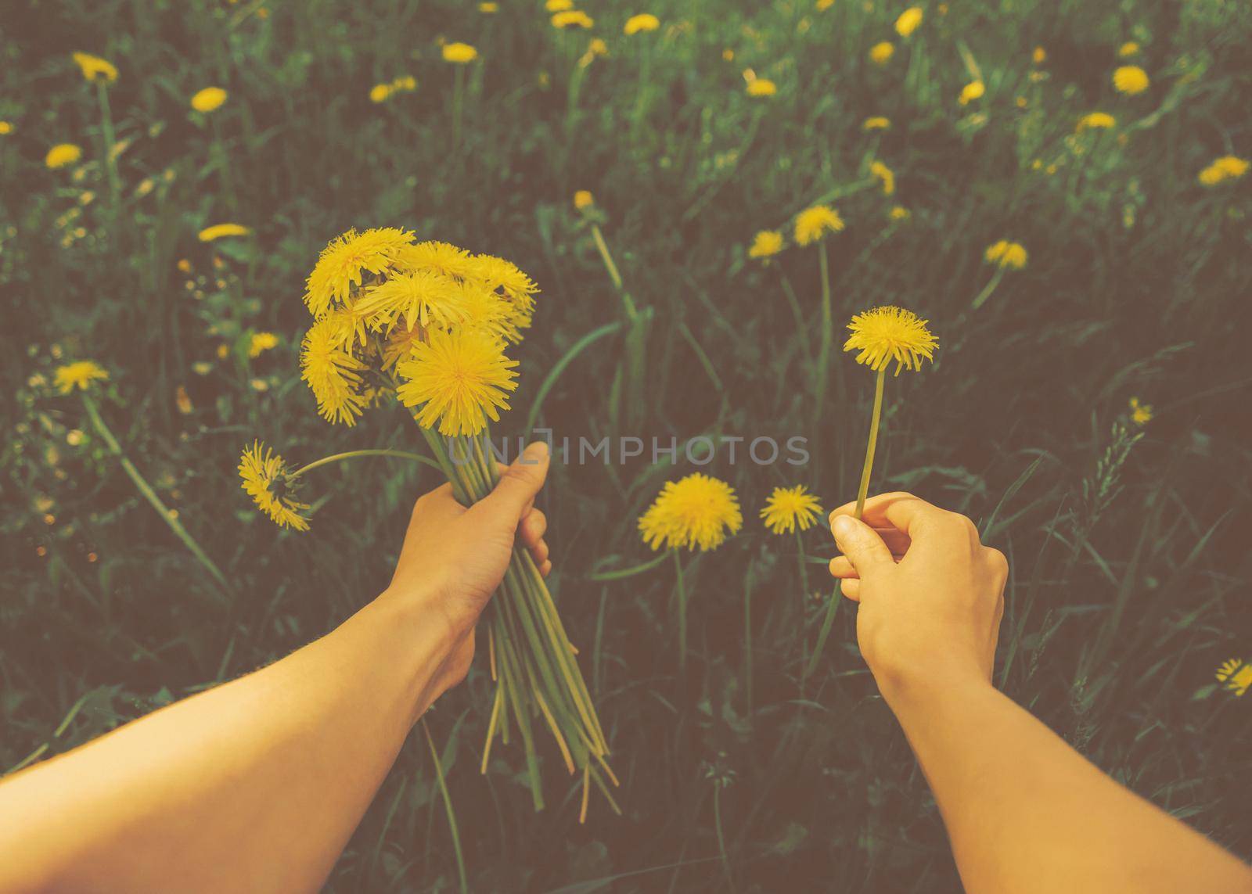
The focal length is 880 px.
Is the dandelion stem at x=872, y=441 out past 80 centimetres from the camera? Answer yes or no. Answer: no
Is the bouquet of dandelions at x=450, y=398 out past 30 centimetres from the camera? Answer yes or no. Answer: yes
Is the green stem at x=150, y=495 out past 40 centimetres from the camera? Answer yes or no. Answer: yes
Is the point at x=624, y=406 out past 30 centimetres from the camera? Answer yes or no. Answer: yes
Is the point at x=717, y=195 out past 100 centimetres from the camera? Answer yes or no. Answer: no
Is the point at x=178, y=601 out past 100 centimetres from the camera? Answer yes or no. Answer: no
